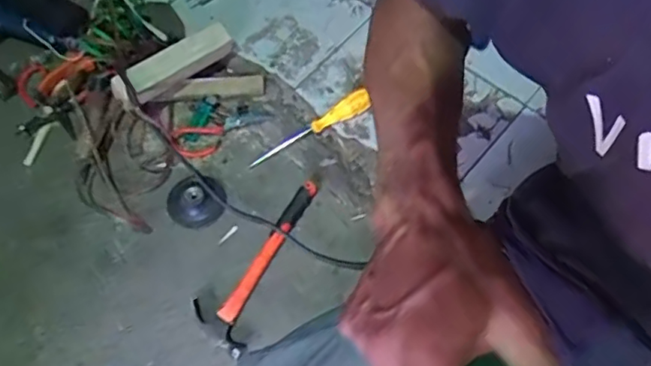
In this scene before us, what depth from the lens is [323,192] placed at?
32.77 inches

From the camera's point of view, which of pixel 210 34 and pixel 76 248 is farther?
pixel 210 34

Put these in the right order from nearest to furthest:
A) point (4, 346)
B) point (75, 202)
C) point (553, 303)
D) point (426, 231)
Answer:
point (426, 231), point (553, 303), point (4, 346), point (75, 202)

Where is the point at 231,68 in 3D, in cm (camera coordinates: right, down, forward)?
(-15.7, -19.2, 94.0)

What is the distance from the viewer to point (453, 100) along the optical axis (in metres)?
0.404

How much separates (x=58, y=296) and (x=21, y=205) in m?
0.149

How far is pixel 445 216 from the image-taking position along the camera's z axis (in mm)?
310

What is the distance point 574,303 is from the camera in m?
0.445

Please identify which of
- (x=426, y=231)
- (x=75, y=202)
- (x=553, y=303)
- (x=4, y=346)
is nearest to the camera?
(x=426, y=231)

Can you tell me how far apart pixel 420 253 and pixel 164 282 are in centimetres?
56.1

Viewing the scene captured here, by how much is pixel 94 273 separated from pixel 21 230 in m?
0.123

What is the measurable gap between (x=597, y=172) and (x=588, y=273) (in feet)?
0.461

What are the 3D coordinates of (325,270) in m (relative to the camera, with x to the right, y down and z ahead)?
(0.000, 0.123, 0.779)

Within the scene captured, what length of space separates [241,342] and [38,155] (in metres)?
0.445

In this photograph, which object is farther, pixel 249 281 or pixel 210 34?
pixel 210 34

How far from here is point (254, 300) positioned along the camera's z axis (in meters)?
0.759

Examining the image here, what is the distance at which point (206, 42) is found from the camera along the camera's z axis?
874 mm

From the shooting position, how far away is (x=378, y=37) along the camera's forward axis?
0.429m

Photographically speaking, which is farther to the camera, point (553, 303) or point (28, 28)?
point (28, 28)

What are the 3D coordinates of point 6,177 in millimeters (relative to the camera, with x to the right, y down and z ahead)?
(-473, -8, 835)

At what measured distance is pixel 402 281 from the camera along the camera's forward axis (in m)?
0.298

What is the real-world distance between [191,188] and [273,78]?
0.769ft

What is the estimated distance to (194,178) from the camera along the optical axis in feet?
2.768
